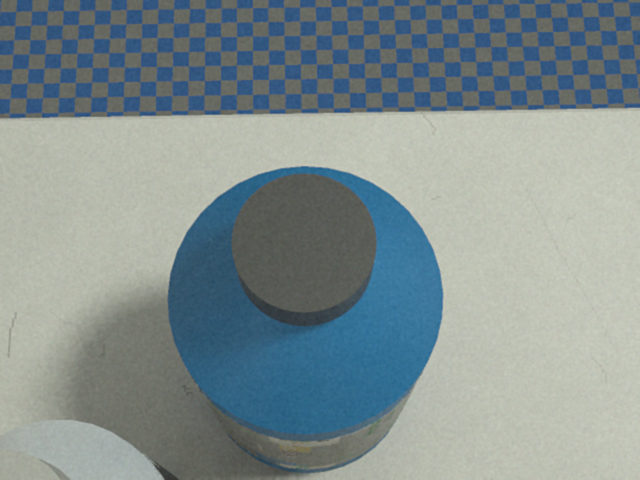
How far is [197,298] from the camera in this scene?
25.9cm

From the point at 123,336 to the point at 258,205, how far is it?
158 millimetres

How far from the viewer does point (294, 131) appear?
39.6 centimetres

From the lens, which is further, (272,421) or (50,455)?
(272,421)

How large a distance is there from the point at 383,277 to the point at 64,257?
16.8 centimetres

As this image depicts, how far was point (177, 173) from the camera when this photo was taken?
0.391m

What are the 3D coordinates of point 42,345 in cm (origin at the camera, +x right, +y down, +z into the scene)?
(-9.4, 3.6, 37.3)

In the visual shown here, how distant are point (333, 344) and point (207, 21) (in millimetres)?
1130

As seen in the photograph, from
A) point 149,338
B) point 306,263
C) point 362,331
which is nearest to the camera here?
point 306,263

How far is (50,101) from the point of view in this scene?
4.257ft

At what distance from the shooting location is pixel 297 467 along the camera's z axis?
0.343 metres

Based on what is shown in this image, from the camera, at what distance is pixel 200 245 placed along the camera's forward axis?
0.869ft

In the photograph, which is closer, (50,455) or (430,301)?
(50,455)

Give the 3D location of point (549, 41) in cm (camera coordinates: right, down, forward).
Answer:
(27.5, -23.8, 132.4)

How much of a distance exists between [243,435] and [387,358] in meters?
0.063

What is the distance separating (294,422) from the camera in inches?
10.20

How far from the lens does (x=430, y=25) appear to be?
4.362 ft

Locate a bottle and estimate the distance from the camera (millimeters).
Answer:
(305, 314), 225 millimeters
